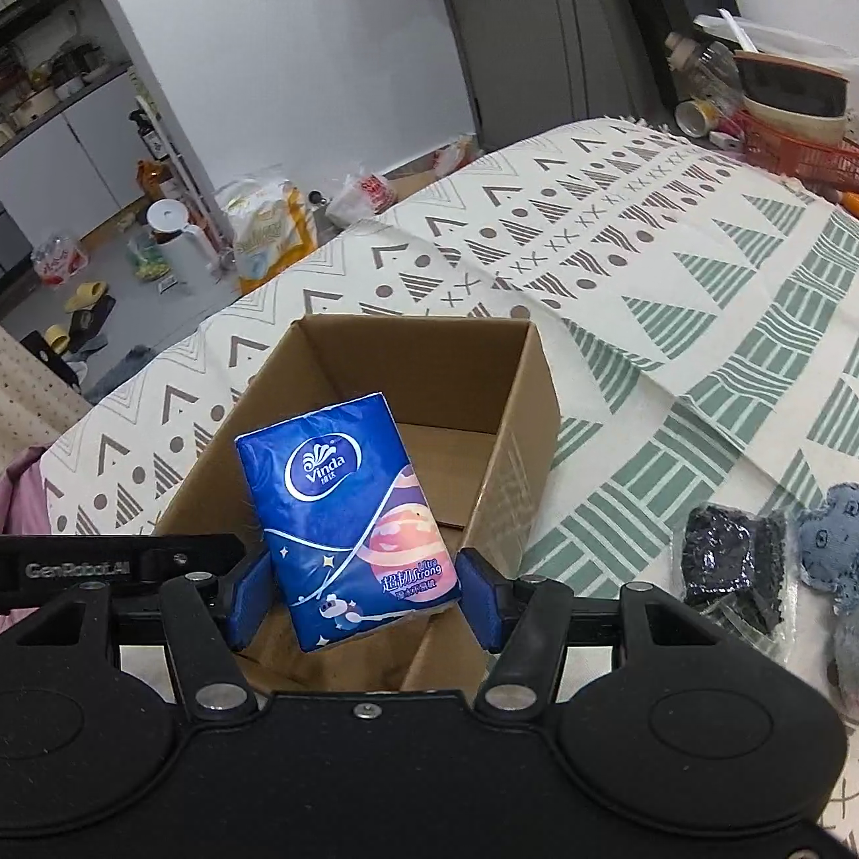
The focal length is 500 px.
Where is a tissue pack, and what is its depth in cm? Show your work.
Location: (347, 516)
Edges: (307, 413), (384, 626)
Size in pixels = sqrt((384 - 307)^2 + (626 - 413)^2) = 226 px
Real size: about 6.3 cm
Distance from the camera = focal length * real size / size in pixels = 500 * 6.3 / 226 = 13.9 cm
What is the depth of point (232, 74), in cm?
100.3
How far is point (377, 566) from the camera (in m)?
0.126
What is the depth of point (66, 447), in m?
0.448
